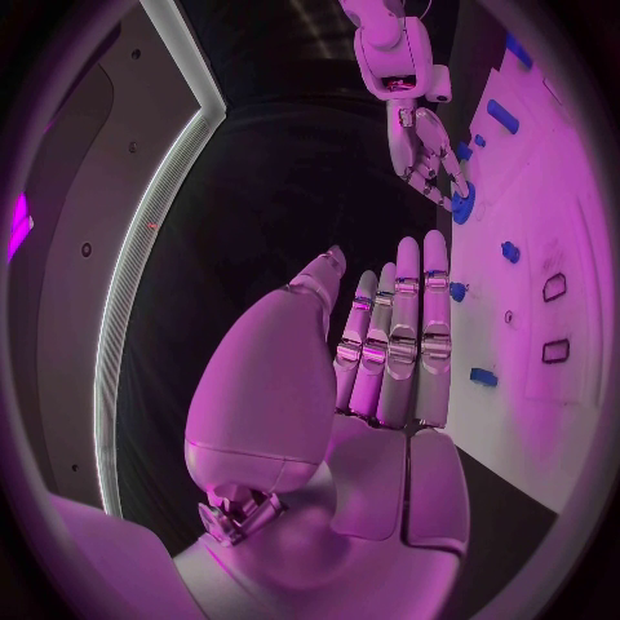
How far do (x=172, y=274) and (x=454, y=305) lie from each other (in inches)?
42.43

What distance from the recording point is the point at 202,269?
69.8 cm

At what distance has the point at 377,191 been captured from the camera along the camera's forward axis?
61.8 cm

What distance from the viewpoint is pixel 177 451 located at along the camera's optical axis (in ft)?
1.850

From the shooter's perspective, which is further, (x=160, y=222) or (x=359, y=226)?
(x=160, y=222)

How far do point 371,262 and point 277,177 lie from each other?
21.14 inches

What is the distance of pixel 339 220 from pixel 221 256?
1.656 ft

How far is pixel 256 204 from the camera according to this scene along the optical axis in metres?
0.711

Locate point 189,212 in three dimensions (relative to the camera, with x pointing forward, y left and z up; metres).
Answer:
(0.802, 0.707, 0.453)

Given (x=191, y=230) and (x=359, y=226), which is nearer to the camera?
(x=359, y=226)

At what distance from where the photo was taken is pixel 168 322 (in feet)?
2.220

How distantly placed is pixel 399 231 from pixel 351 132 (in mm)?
524

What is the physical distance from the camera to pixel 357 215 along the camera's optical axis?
617 millimetres

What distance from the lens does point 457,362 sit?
6.97 inches

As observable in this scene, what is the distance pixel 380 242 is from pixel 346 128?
0.581 metres

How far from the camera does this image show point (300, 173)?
70.1 cm

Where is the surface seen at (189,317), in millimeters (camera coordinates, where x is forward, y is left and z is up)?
(662, 542, -21)

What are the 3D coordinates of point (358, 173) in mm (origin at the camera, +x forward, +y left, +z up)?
(649, -193, 468)

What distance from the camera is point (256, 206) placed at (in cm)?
71.0

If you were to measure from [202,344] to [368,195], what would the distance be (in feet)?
2.688
